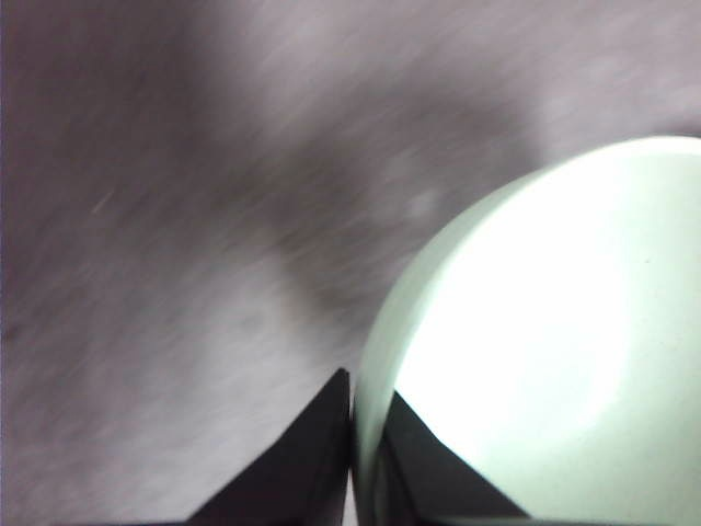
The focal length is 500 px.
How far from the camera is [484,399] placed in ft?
0.49

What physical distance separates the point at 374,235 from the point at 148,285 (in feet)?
0.29

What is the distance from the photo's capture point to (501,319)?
15.0 cm

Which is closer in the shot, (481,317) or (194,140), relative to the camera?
(481,317)

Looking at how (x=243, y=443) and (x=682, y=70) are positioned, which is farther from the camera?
(x=682, y=70)

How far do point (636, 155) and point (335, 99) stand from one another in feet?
0.40

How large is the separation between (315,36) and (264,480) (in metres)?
0.17

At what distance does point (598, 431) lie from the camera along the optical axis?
0.521ft

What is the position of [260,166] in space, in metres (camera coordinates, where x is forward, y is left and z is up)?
(0.185, 0.037, 0.036)

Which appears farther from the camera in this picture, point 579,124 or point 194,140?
point 579,124

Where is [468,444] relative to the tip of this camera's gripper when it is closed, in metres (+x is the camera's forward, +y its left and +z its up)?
(0.021, -0.031, -0.023)

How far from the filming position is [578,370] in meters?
0.16

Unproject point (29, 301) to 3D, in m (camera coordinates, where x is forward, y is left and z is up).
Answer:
(0.156, 0.103, -0.012)

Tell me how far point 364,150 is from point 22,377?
0.14m

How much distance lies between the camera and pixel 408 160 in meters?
0.21

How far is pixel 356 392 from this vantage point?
0.10m

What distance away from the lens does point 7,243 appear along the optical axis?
0.502 feet

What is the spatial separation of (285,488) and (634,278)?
0.410 feet

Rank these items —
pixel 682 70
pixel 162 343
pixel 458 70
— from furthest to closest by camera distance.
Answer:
pixel 682 70
pixel 458 70
pixel 162 343

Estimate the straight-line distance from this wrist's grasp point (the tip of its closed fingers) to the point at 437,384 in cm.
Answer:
2.8

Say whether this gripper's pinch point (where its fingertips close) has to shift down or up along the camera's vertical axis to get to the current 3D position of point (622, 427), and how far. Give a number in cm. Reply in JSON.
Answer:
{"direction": "down", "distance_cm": 2.3}

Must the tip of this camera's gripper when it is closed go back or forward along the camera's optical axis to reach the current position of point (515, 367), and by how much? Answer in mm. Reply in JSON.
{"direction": "forward", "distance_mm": 31}

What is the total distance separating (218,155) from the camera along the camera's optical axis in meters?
0.18

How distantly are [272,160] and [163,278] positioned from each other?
2.28 inches

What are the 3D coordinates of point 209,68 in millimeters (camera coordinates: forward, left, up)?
(177, 53, 69)

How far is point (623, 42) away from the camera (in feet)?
0.87

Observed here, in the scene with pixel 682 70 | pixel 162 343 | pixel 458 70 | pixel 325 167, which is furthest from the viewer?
pixel 682 70
